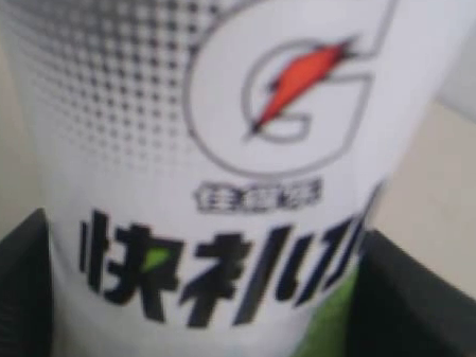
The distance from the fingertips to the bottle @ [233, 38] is 3.0 inches.
